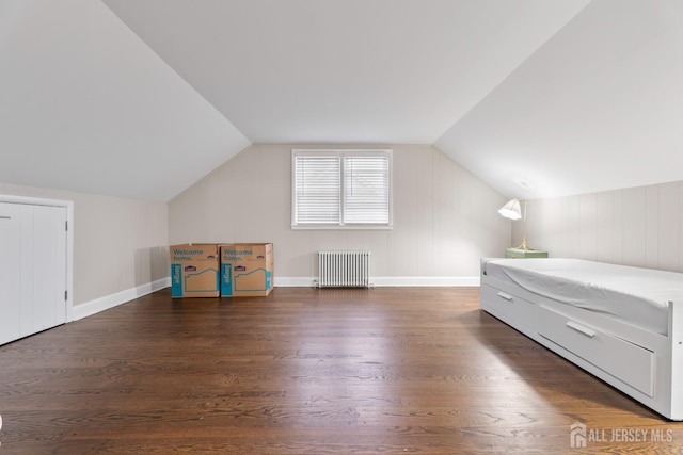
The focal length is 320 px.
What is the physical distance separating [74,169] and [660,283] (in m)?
4.91

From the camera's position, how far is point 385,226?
518 cm

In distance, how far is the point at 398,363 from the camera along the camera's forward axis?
7.58 ft

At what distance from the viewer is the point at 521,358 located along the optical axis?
2404mm

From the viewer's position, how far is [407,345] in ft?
8.71

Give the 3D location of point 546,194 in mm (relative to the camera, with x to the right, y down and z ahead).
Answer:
(2771, -446, 4266)

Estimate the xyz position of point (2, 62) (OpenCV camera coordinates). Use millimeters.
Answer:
(-1985, -969, 1853)

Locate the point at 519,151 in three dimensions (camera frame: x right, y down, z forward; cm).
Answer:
(212, -90, 377)

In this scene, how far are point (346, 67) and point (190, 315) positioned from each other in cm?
307

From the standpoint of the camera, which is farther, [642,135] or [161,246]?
[161,246]

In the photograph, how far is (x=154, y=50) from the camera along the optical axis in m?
2.46

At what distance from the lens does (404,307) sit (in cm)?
389

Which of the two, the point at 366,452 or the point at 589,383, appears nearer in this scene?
the point at 366,452

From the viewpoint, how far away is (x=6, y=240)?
2.66 m

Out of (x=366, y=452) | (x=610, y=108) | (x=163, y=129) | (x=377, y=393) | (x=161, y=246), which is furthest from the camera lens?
(x=161, y=246)

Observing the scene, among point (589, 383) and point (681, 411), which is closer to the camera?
point (681, 411)

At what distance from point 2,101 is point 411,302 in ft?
13.7

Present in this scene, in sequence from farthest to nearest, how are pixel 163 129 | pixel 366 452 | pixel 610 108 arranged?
pixel 163 129 > pixel 610 108 > pixel 366 452

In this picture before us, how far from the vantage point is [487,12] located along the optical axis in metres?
2.01

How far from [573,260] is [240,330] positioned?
373 centimetres

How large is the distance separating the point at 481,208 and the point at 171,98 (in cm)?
461

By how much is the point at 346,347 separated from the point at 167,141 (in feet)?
9.95

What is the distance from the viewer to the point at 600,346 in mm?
2053
